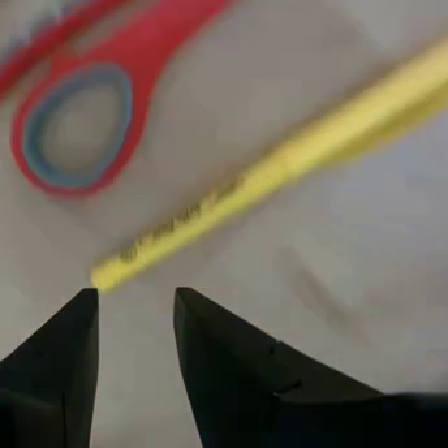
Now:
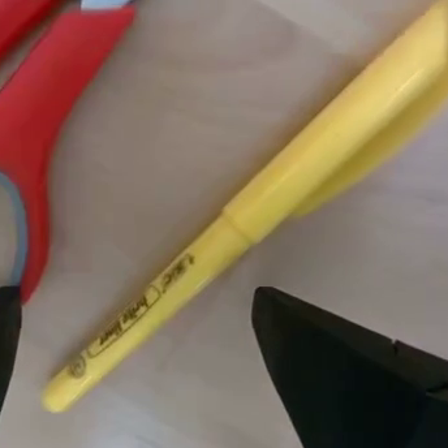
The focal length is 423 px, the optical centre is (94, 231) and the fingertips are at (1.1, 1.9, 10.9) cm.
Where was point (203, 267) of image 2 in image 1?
[250, 189]
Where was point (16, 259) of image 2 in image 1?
[103, 155]
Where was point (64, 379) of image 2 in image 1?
[114, 262]
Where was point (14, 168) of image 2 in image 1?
[133, 80]
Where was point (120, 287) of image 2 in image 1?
[179, 196]
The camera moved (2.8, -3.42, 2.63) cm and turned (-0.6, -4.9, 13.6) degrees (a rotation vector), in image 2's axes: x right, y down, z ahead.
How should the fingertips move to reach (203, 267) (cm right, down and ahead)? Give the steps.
In image 1: (250, 189)
Lens distortion: small
Corrected for the turn = (250, 189) rotated by (0.6, 4.9, -13.6) degrees = (277, 142)
Disparity in y = 142 - 267 = -125 px
Pixels from centre = 142 - 231 = -89 px
Depth = (focal length * move down - pixels from centre * move ahead) / disparity = (423 * (-3.42) - (-89) * 2.63) / (-125) = (-1446.66 - (-234.07)) / (-125) = -1212.59 / (-125) = 9.7 cm
Right of the camera = (x - centre x) * depth / focal length = (203 - 94) * 9.7 / 423 = 2.5 cm
Down from the camera = (y - centre y) * depth / focal length = (267 - 231) * 9.7 / 423 = 0.8 cm
Offset = (right, down, depth) - fingertips = (2.5, 0.8, 9.7) - (1.1, 1.9, 10.9) = (1.4, -1.1, -1.2) cm
Between the fingers? maybe
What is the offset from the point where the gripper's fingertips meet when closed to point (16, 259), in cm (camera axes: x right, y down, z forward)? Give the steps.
In image 1: (103, 155)
Lens distortion: small
Corrected for the turn = (103, 155) rotated by (0.6, 4.9, -13.6) degrees = (120, 146)
Disparity in y = 146 - 259 = -113 px
Pixels from centre = 146 - 231 = -85 px
Depth = (focal length * move down - pixels from centre * move ahead) / disparity = (423 * (-3.42) - (-85) * 2.63) / (-113) = (-1446.66 - (-223.55)) / (-113) = -1223.11 / (-113) = 10.8 cm
Right of the camera = (x - centre x) * depth / focal length = (16 - 94) * 10.8 / 423 = -2.0 cm
Down from the camera = (y - centre y) * depth / focal length = (259 - 231) * 10.8 / 423 = 0.7 cm
Offset = (right, down, depth) - fingertips = (-2.0, 0.7, 10.8) - (1.1, 1.9, 10.9) = (-3.1, -1.2, -0.1) cm
Between the fingers? maybe
